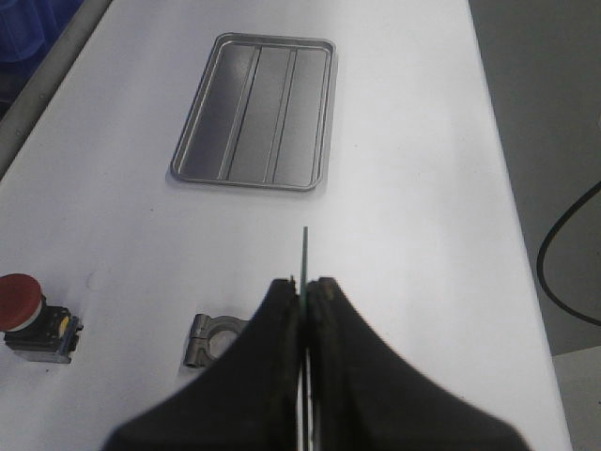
farther from camera (the point at (399, 51) vs the point at (552, 381)) ... the point at (399, 51)
the point at (240, 137) observed depth ... 474 millimeters
distant one of the point at (387, 410), the point at (447, 301) ... the point at (447, 301)
camera depth of the point at (460, 349) ... 347 millimeters
est. distance the point at (460, 349) to the point at (552, 381) ... 65 millimeters
the point at (546, 375) distance from viewpoint ... 336 millimeters
